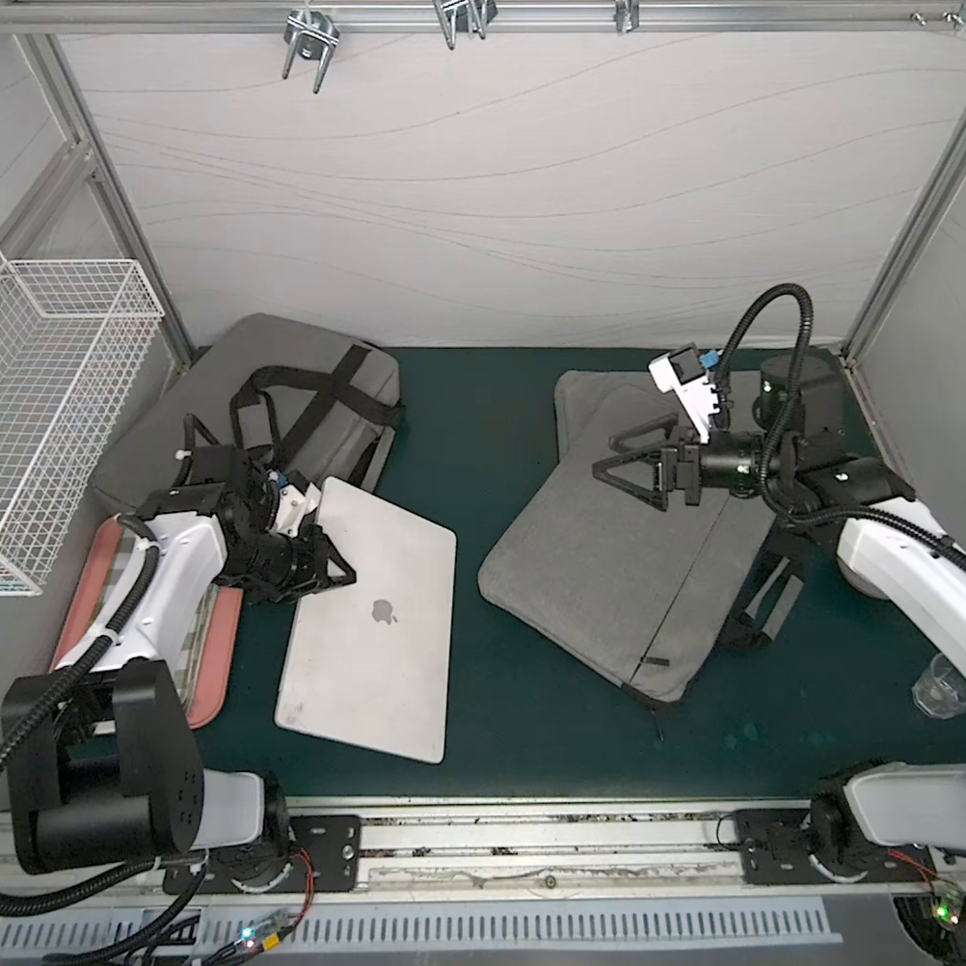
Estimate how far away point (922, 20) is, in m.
0.792
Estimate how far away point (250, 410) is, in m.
1.073
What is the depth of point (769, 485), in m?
0.625
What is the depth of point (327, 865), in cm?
74.2
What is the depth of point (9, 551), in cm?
56.7
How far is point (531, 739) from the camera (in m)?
0.827
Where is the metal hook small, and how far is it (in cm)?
(628, 9), 79.8 cm
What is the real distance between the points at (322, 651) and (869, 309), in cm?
102.3
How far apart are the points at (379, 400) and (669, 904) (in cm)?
73.9
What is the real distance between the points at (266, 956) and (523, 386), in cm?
79.2
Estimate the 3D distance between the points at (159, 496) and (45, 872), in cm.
28.9
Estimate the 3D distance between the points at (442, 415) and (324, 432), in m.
0.189
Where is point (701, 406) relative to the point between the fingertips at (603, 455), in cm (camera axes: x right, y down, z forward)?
8.6, -5.1, -5.8
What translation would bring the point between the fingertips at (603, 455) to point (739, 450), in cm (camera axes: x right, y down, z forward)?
12.0, -0.9, -6.8
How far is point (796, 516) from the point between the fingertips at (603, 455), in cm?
20.3
